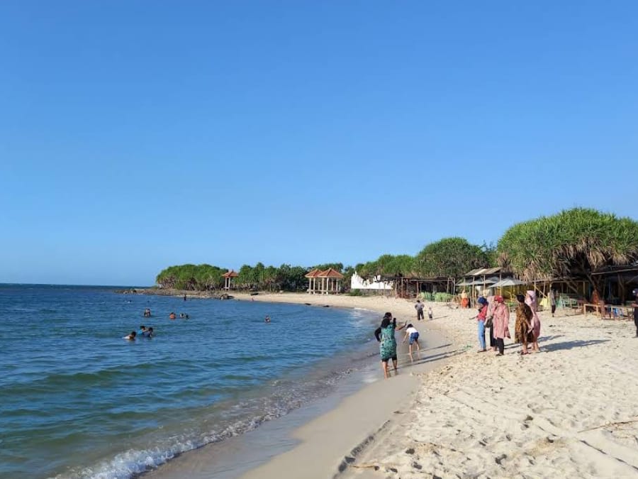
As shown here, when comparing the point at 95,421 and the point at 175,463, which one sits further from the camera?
the point at 95,421

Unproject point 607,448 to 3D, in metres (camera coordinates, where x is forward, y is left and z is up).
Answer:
(4.74, -2.87, -2.08)

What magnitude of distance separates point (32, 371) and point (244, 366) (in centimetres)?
527

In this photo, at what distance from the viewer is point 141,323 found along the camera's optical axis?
31164 mm

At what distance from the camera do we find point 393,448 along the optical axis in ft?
18.7

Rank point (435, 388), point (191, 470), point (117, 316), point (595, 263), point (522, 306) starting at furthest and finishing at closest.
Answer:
point (117, 316) > point (595, 263) > point (522, 306) > point (435, 388) > point (191, 470)

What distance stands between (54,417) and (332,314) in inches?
1413

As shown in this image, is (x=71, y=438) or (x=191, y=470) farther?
(x=71, y=438)

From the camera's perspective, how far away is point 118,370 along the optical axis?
13311 millimetres

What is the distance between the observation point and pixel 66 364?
14445mm

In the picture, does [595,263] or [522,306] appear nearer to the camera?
[522,306]

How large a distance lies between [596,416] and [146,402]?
7.81m

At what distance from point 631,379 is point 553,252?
17.7 metres

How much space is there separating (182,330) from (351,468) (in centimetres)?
2262

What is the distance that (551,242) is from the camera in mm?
23987

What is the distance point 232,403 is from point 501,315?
6279 mm

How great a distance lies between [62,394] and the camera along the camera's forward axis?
34.8 ft

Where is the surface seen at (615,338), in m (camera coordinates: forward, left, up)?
(13.22, -8.25, -2.77)

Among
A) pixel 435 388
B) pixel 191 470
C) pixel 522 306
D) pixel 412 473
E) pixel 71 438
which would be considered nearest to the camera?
pixel 412 473

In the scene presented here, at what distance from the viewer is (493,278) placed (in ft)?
115

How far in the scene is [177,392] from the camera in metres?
10.7

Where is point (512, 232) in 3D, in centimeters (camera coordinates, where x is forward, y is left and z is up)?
(2876, -1151, 41)

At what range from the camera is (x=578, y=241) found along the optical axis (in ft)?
78.2
